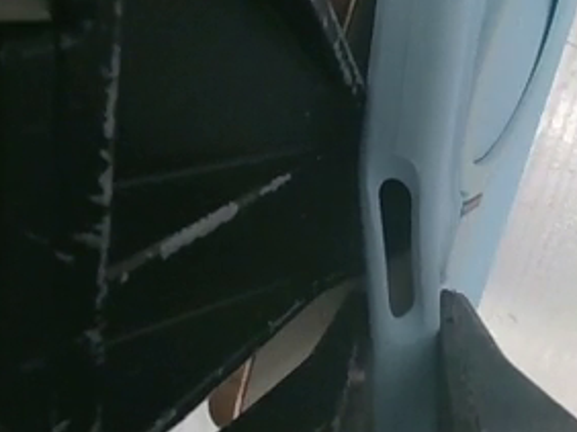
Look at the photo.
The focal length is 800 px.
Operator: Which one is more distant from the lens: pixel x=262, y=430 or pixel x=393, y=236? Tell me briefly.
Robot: It's pixel x=393, y=236.
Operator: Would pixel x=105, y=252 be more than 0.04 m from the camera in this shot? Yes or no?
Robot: yes
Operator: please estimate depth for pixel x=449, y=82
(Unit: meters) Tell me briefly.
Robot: Roughly 0.13 m from the viewpoint.
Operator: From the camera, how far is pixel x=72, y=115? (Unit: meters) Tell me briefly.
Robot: 0.07 m, roughly.
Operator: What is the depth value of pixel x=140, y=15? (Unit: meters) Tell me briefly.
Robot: It's 0.08 m away.
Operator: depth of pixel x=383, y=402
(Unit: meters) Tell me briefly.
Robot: The camera is 0.12 m from pixel x=383, y=402.
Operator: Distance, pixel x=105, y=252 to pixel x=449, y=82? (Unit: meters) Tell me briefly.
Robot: They're about 0.07 m apart.
